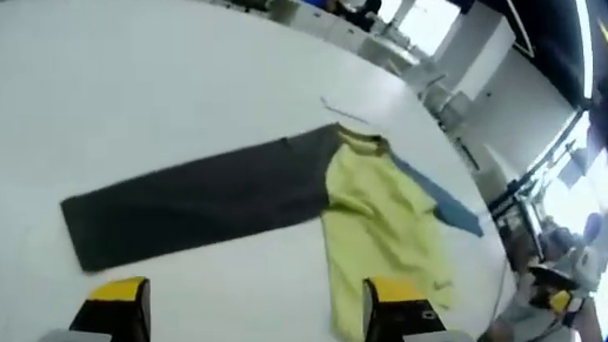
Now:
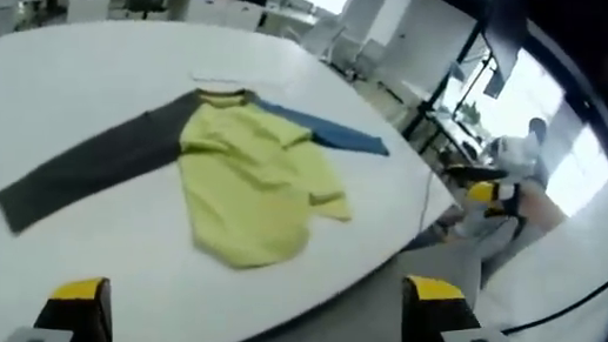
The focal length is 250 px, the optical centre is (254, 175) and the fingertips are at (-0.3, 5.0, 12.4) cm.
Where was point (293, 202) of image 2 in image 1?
[423, 291]
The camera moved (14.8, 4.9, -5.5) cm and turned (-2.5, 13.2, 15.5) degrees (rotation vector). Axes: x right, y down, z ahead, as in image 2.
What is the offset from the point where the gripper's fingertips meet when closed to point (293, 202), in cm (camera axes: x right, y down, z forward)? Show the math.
Match in image 1: (423, 291)
Lens distortion: too large to triangulate
Depth ≈ 38.4 cm
Right of the camera = (x − centre x) × depth ÷ focal length = (293 − 254) × 38.4 ÷ 250 = 6.0 cm
Down from the camera = (y − centre y) × depth ÷ focal length = (202 − 175) × 38.4 ÷ 250 = 4.1 cm
Offset = (right, down, depth) − fingertips = (6.0, 4.1, 38.4) − (-0.3, 5.0, 12.4) = (6.3, -0.9, 26.0) cm
Would the fingertips close on that exact spot? no
